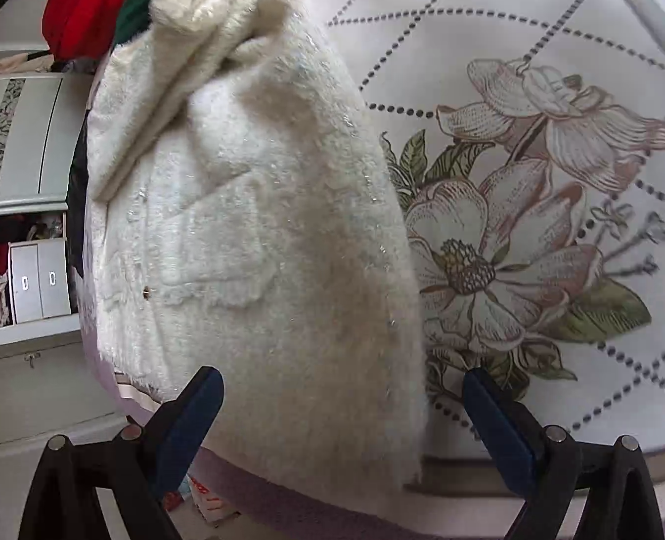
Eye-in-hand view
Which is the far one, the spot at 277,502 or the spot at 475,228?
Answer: spot at 277,502
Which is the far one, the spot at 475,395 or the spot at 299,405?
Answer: spot at 299,405
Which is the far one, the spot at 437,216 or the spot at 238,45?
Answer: spot at 238,45
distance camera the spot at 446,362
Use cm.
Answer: 11.2
